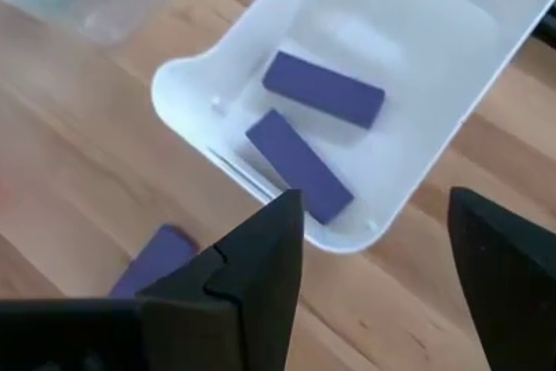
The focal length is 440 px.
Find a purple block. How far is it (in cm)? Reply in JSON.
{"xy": [271, 134], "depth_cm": 27.6}
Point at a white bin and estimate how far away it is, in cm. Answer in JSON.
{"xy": [403, 4], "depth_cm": 30.8}
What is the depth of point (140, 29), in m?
0.32
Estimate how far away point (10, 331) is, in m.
0.04
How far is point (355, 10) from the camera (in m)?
0.31
